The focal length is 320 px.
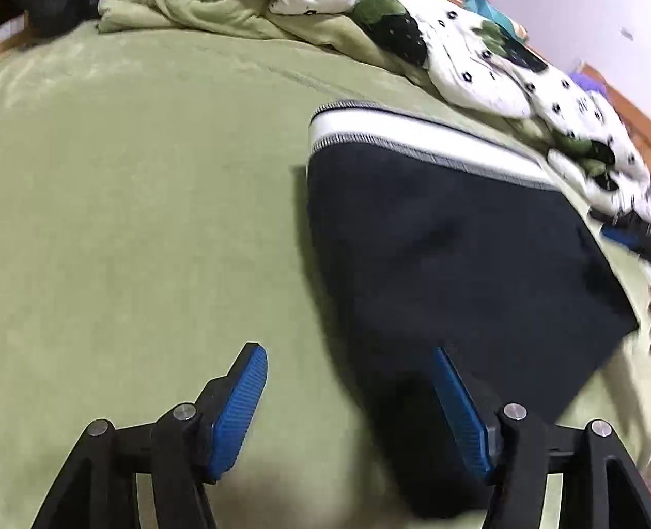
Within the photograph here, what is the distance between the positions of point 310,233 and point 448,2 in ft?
2.60

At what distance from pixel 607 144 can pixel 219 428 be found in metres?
0.92

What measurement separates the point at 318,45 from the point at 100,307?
63.8 centimetres

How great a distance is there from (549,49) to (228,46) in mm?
1706

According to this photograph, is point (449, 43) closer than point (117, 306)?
No

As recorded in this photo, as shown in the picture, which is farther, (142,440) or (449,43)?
(449,43)

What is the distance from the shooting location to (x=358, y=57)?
0.57 metres

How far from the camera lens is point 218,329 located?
0.545 ft

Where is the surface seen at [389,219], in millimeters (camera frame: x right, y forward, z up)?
(38, 186, 27)

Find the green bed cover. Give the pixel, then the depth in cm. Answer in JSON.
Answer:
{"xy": [122, 197], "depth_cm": 20.0}

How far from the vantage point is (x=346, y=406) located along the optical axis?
160mm

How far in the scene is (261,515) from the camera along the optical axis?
0.367 feet

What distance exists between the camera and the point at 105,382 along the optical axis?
126 millimetres

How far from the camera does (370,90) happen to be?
46.6 cm

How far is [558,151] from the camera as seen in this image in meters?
0.62

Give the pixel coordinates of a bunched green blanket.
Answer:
[183, 6]

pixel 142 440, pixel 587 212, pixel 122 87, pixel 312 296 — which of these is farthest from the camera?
pixel 587 212

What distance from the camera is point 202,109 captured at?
0.30 meters

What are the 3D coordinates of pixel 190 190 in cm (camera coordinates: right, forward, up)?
(-10.4, 22.3, 5.6)
